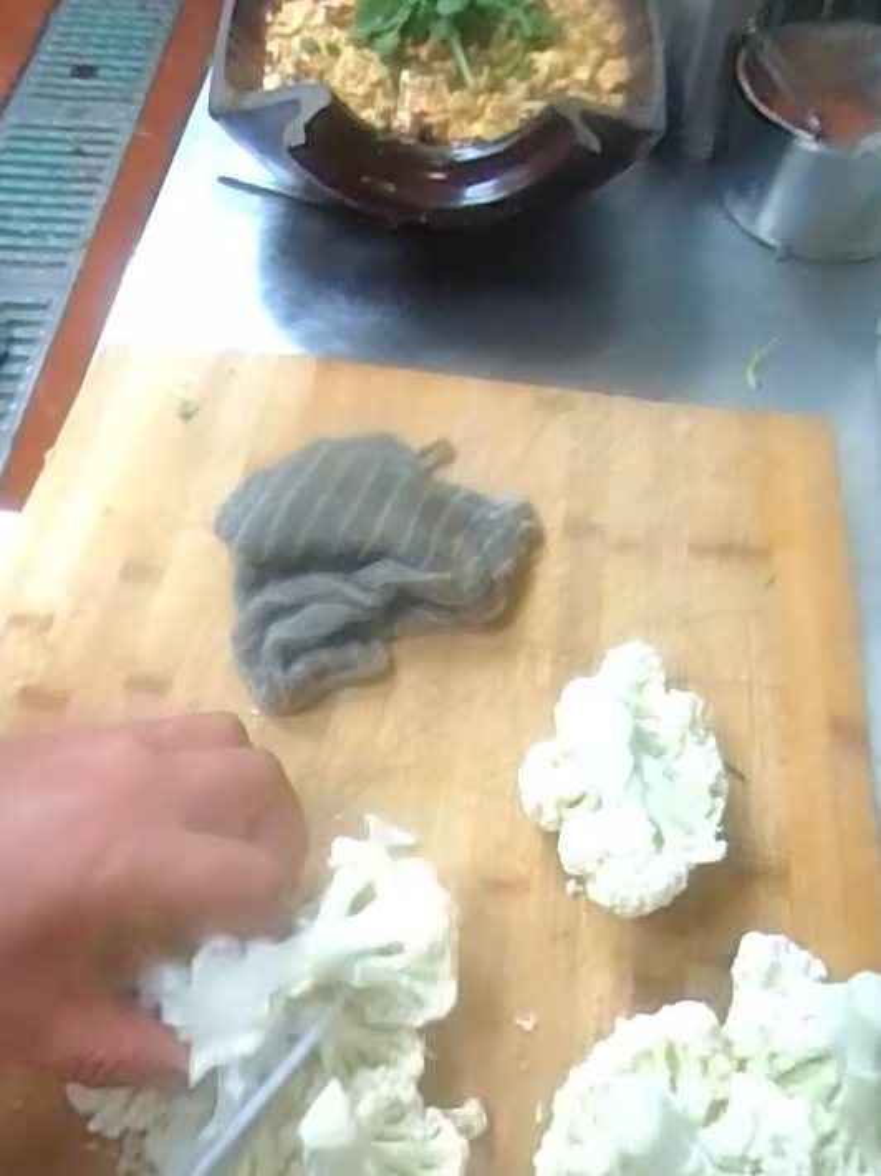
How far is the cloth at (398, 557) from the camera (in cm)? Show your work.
Opposite edges: (233, 653), (534, 509)
Real size ≈ 15.0 cm
Size in the image = √((534 - 233)² + (653 - 509)²) = 334 px
Focal length ≈ 930 px
Depth = focal length × real size / size in the image = 930 × 15.0 / 334 = 41.8 cm
